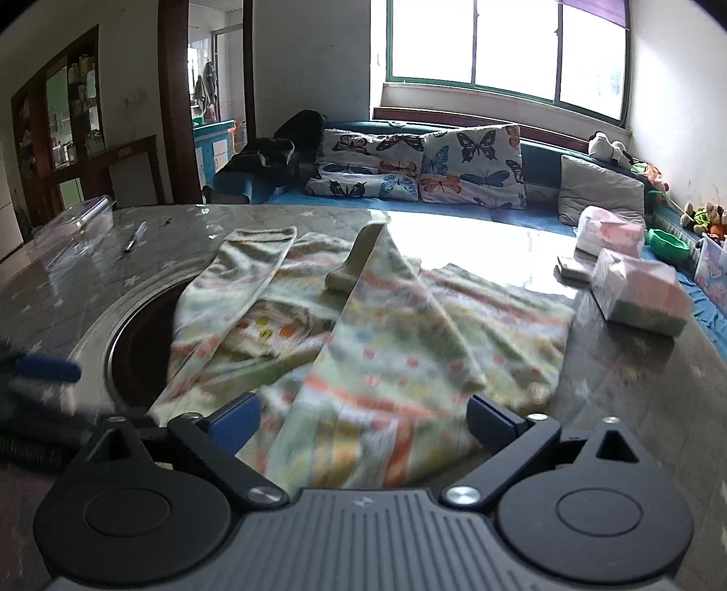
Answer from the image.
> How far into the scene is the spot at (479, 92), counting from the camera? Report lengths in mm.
2029 mm
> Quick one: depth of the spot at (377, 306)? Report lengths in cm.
29.1 cm
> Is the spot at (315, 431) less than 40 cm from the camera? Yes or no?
Yes
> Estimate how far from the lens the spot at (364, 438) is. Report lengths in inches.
7.3 in
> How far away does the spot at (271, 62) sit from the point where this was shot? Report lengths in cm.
166.0 cm
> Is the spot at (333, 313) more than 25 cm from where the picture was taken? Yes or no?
Yes
